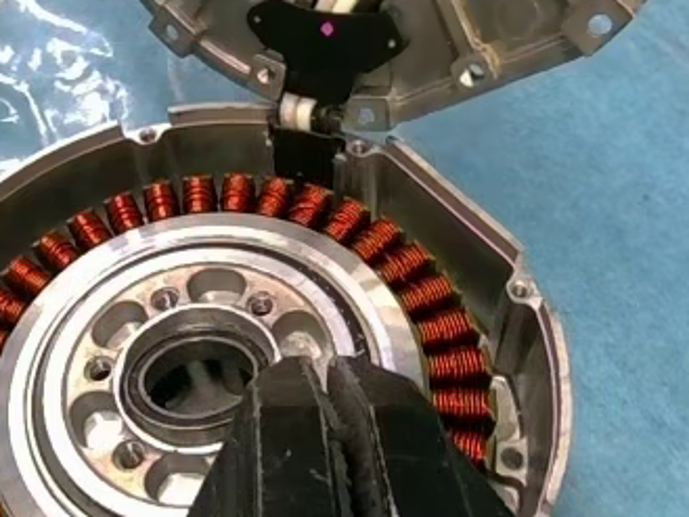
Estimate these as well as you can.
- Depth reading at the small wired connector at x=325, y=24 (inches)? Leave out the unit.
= 4.7
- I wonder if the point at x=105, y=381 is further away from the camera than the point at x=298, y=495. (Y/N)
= Y
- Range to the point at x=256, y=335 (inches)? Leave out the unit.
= 4.5
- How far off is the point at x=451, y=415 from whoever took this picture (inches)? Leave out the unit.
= 4.4
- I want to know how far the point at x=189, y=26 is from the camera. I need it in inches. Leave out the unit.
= 5.0
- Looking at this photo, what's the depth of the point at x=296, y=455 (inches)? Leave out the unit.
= 2.9
